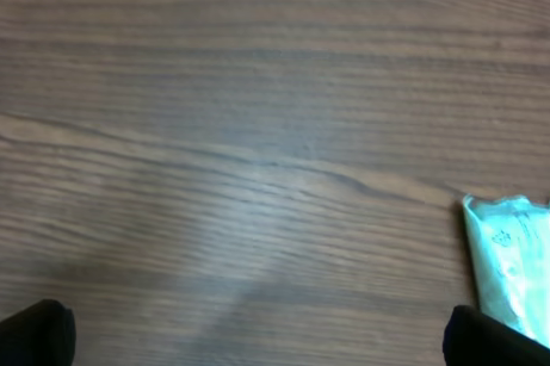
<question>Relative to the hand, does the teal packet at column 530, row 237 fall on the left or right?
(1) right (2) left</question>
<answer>1</answer>
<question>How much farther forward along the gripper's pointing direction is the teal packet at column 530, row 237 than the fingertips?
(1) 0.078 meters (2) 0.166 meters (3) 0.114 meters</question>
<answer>3</answer>
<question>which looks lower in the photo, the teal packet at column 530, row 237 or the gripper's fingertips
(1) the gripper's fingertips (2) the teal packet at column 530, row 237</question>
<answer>1</answer>
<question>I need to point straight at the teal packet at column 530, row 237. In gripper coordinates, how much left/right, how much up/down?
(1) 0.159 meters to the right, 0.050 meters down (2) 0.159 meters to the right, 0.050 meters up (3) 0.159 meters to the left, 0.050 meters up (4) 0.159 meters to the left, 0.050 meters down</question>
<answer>1</answer>
